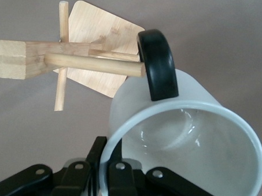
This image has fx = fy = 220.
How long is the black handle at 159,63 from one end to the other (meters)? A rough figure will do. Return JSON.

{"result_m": 0.04}

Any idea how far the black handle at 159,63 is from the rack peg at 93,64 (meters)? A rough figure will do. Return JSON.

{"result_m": 0.05}

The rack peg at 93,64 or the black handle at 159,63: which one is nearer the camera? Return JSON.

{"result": "black handle"}

